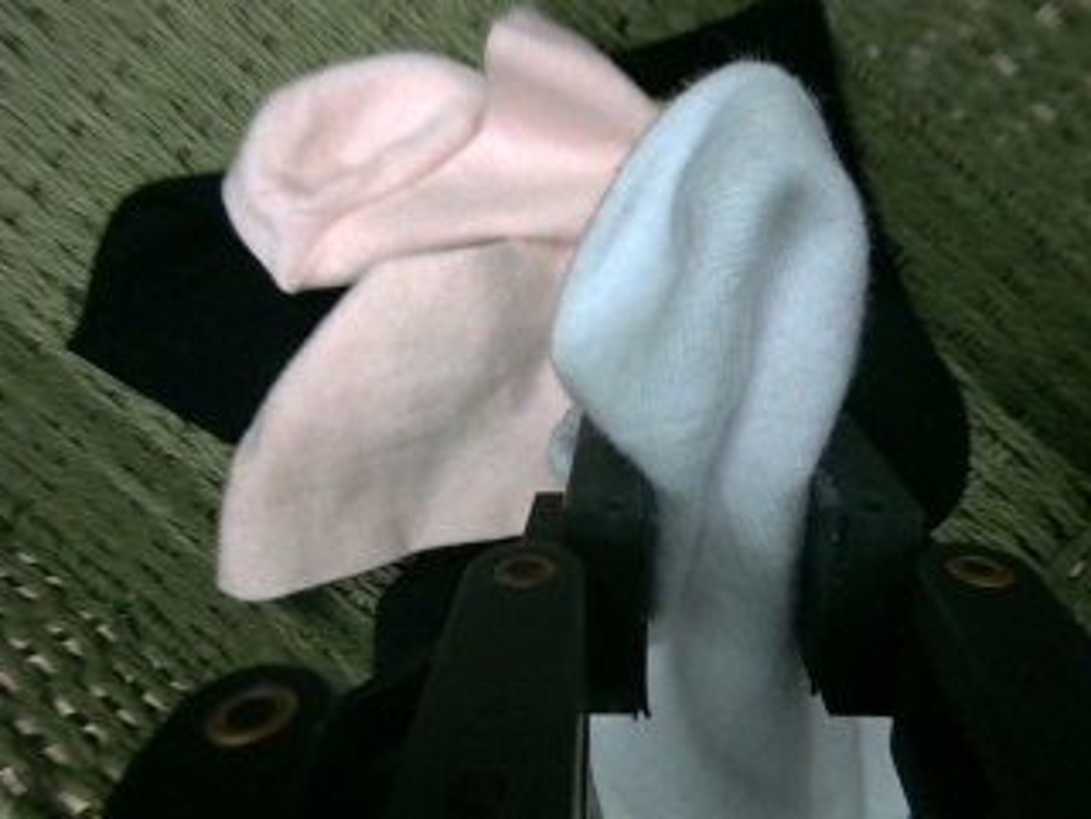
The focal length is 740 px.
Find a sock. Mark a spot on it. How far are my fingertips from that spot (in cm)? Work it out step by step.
Where the fingertips would meet: at (701, 452), depth: about 11.2 cm
Sock: at (421, 179), depth: about 18.4 cm
Forward = object depth - fingertip depth = 18.4 - 11.2 = 7.2 cm
Right of the fingertips: about -6.4 cm
Down from the fingertips: about -6.4 cm
Total distance = sqrt(forward^2 + right^2 + down^2) = sqrt(7.2^2 + (-6.4)^2 + (-6.4)^2) = 11.6 cm
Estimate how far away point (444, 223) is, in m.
0.175
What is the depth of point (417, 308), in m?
0.168
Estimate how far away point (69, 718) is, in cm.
17.6
